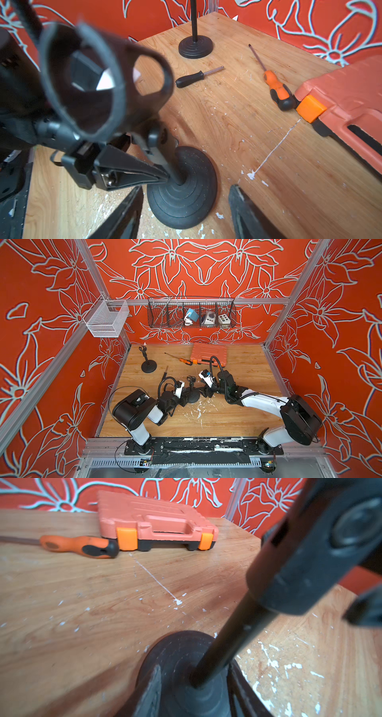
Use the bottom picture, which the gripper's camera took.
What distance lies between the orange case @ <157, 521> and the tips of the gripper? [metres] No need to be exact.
~0.29 metres

